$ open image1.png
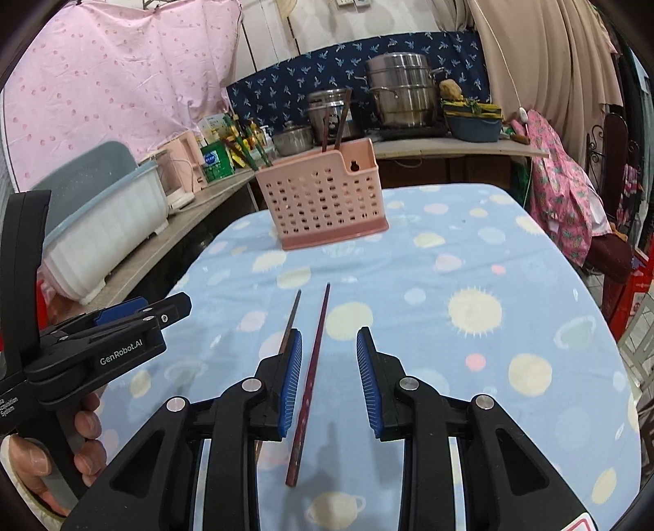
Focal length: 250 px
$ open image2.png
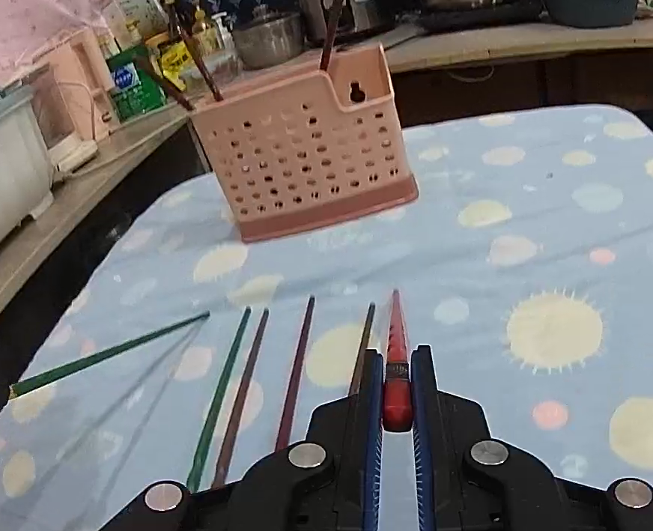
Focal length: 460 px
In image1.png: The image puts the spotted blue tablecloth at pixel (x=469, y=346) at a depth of 205 mm.
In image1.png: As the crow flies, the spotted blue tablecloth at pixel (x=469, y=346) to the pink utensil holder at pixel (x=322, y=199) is 288 mm.
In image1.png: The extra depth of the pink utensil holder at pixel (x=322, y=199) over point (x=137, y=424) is 174 mm.
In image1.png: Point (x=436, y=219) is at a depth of 394 mm.
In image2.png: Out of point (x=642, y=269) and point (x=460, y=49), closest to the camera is point (x=642, y=269).
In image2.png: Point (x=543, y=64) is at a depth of 807 mm.
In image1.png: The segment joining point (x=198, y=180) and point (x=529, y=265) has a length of 1024 mm.
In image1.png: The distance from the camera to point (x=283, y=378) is 84 mm.
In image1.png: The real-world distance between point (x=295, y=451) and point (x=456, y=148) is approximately 859 mm.
